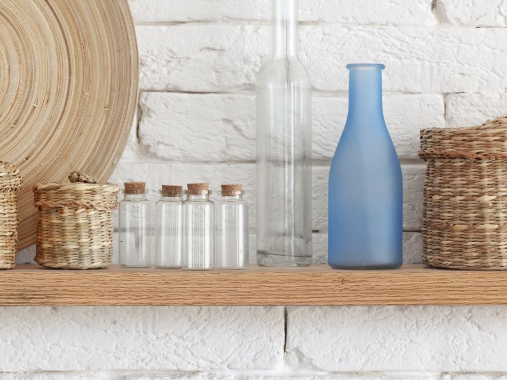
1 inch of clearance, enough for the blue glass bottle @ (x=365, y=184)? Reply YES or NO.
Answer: NO.
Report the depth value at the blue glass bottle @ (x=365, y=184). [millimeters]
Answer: 1306 millimeters.
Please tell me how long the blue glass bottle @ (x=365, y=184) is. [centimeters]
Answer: About 18 centimeters.
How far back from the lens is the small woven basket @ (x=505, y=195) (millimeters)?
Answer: 1279 millimeters, roughly.
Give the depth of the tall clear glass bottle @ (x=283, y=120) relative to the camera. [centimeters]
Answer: Around 133 centimeters.
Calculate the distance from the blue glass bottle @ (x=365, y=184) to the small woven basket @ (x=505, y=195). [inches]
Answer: It's about 5 inches.
